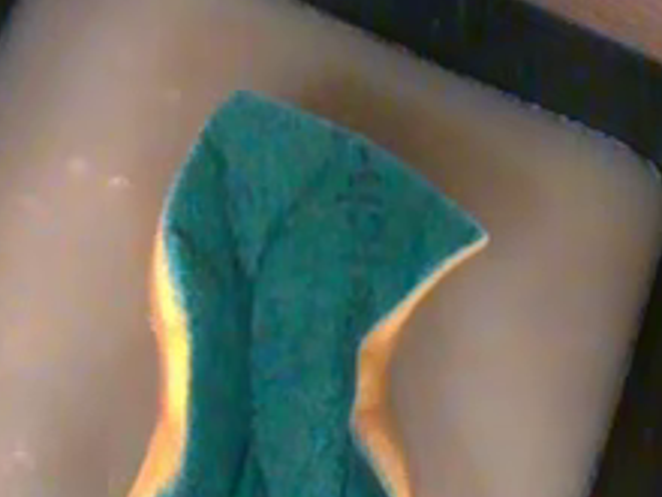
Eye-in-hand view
Tell me how far into the scene the surface at column 248, row 335 sits, measured from the camera. About 21.7 centimeters
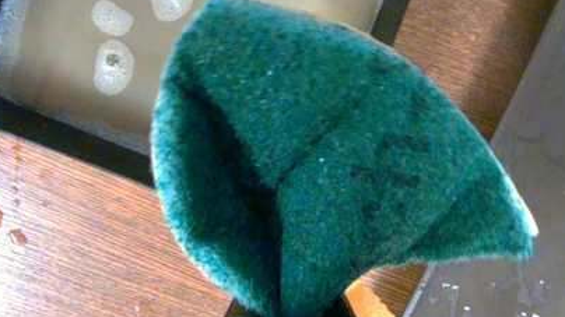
Tell me how far into the scene the surface at column 246, row 257 sits, measured from the camera. About 8.1 centimeters
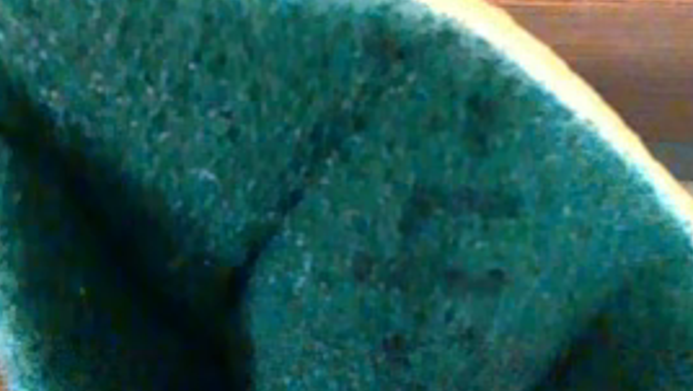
Tell me how far into the scene the surface at column 210, row 192 sits, measured from the camera. About 7.0 centimeters
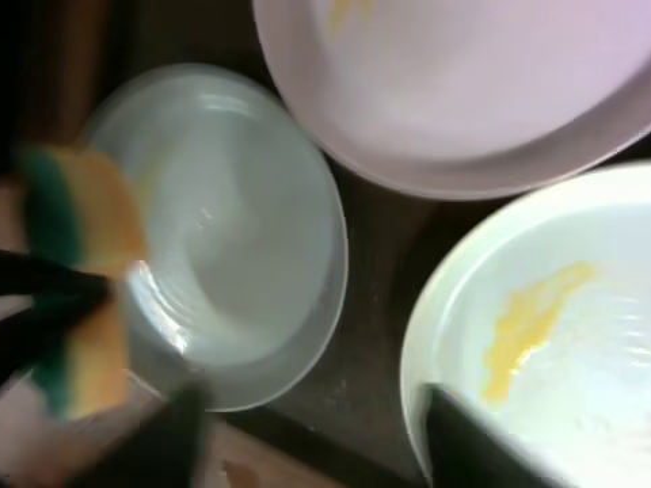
Tell me how far into the scene the surface at column 252, row 321 sits, measured from the camera. About 25.6 centimeters
